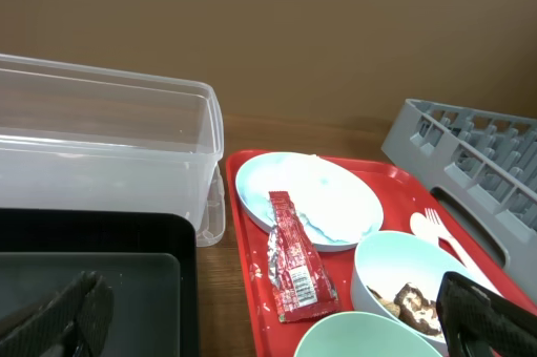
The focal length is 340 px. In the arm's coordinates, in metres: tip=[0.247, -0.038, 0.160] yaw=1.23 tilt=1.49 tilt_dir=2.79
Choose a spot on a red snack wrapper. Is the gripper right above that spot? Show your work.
Red snack wrapper: pixel (306, 293)
Spot straight below the gripper: below the image
Gap right in the image ≈ 0.063 m
Gap up in the image ≈ 0.134 m
Image right, in the arm's axes = (cos(yaw), sin(yaw)) = (cos(1.23), sin(1.23)) = (0.334, 0.942)
Image up, in the arm's axes = (-sin(yaw), cos(yaw)) = (-0.942, 0.334)
Move = gap right × image right + gap up × image up = 0.063 × (0.334, 0.942) + 0.134 × (-0.942, 0.334) = (-0.105, 0.104) m
New position = tip + move = (0.247, -0.038) + (-0.105, 0.104) = (0.142, 0.066) m
Distance to move = √((-0.105)² + 0.104²) = 0.148 m
Lined up (within 0.02 m)? 0.148 ≥ 0.02, so no
